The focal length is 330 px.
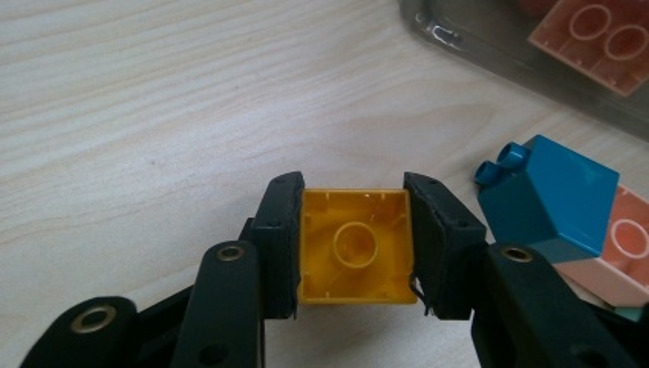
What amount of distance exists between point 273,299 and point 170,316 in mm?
22

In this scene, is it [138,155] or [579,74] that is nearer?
[138,155]

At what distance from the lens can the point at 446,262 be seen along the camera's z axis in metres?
0.074

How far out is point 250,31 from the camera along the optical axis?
158mm

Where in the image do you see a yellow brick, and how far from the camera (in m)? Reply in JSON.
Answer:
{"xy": [355, 249], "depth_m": 0.093}

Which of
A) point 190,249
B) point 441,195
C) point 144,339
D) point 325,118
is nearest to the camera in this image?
point 144,339

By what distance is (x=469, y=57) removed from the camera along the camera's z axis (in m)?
0.160

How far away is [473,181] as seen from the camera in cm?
13.9

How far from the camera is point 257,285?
0.061 meters

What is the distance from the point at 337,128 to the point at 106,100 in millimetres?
99

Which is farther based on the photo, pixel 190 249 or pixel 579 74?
pixel 579 74

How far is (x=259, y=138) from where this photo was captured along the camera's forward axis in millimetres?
139

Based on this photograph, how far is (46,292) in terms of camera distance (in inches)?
4.48

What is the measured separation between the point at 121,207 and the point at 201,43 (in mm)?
82

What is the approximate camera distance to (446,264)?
0.074 meters

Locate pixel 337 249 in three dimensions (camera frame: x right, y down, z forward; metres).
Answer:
(0.004, 0.018, 0.091)

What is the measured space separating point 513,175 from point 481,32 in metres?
0.090

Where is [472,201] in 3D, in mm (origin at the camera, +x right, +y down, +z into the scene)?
(60, 7, 136)
